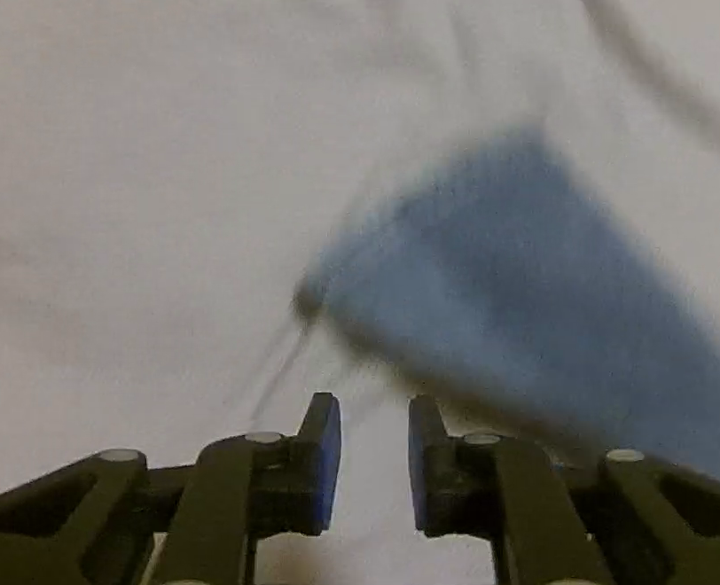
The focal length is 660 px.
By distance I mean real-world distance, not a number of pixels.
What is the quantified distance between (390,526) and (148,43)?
29.7 centimetres

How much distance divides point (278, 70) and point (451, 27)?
0.360 feet

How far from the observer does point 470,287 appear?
33.5 cm

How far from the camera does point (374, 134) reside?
1.163 feet

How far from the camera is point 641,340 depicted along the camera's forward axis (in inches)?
13.31

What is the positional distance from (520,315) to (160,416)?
7.31 inches

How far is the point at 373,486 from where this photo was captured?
302mm

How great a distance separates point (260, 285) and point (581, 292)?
0.168 metres

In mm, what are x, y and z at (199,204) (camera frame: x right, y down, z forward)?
(-82, -45, 333)

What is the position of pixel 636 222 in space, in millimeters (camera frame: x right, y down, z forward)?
(162, -41, 365)

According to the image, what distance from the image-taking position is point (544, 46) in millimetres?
386

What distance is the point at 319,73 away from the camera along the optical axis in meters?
0.362

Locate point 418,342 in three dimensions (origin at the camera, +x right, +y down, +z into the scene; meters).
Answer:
(0.029, 0.025, 0.324)

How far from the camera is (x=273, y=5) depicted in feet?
1.224

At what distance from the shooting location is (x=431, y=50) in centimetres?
37.4

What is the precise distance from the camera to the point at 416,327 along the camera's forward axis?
0.326m

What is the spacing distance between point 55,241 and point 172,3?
0.535 ft

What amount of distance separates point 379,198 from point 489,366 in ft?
0.337
